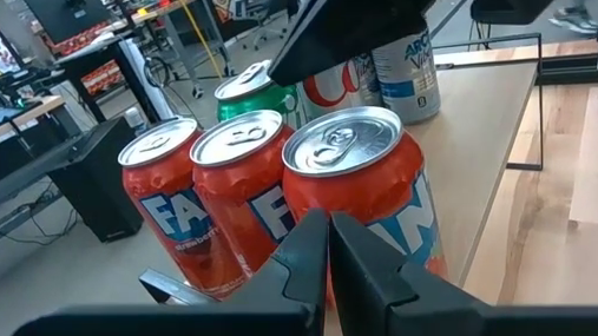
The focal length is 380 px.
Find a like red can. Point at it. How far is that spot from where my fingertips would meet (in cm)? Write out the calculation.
Where the fingertips would meet: pixel (327, 225), depth ≈ 11.0 cm
Like red can: pixel (153, 159), depth ≈ 22.1 cm
Forward = object depth - fingertip depth = 22.1 - 11.0 = 11.1 cm
Right of the fingertips ≈ -9.0 cm
Down from the fingertips ≈ -1.9 cm
Total distance = sqrt(forward^2 + right^2 + down^2) = sqrt(11.1^2 + (-9.0)^2 + (-1.9)^2) = 14.4 cm
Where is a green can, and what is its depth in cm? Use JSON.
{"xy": [250, 92], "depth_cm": 26.6}
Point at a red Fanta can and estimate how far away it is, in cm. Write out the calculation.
Position in the image: (353, 156)
Opposite edges: (292, 214), (429, 186)
Size in the image = sqrt((429 - 292)^2 + (214 - 186)^2) = 140 px
Physical size ≈ 5.9 cm
Distance from the camera = focal length * physical size / size in the image = 380 * 5.9 / 140 = 16.0 cm
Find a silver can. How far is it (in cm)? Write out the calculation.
Position in the image: (405, 66)
Opposite edges: (380, 84), (435, 72)
Size in the image = sqrt((435 - 380)^2 + (84 - 72)^2) = 56 px
Physical size ≈ 5.3 cm
Distance from the camera = focal length * physical size / size in the image = 380 * 5.3 / 56 = 36.0 cm
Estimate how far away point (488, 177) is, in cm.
29.1
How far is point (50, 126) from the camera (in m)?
2.56
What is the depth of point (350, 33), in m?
0.19
